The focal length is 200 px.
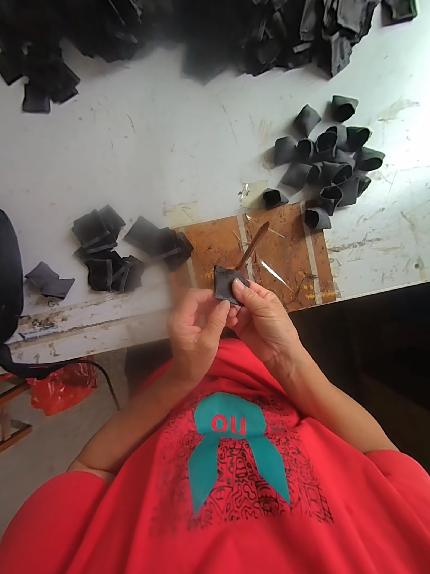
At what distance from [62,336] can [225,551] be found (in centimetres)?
37.5

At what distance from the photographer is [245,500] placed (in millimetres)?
175

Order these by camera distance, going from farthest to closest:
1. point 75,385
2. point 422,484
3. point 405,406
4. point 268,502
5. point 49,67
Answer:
point 75,385 > point 405,406 > point 49,67 > point 422,484 > point 268,502

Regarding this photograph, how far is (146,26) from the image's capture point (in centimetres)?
32.8

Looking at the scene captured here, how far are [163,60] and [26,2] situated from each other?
0.232 meters

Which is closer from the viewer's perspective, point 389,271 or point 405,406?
point 389,271

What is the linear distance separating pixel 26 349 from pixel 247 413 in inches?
15.93

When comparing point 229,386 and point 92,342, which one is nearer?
point 229,386

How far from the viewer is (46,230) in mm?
362

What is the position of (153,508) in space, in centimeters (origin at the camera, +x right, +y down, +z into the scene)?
(-5.1, 18.4, 17.0)

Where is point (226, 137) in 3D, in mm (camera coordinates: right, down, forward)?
(21, -261, 358)

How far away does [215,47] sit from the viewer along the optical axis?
1.110ft

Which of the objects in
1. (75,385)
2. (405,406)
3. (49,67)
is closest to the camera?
(49,67)

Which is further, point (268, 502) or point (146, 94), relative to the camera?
point (146, 94)

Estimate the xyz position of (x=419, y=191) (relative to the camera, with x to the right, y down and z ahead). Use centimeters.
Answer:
(35.4, -16.5, 35.3)

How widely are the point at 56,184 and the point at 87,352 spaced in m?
0.307

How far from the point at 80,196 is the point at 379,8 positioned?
0.606 metres

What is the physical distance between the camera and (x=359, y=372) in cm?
89.7

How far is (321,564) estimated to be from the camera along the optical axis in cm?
13.8

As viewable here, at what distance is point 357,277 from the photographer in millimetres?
358

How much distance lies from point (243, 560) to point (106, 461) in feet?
0.624

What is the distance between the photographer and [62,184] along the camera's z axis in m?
0.365

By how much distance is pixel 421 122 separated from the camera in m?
0.347
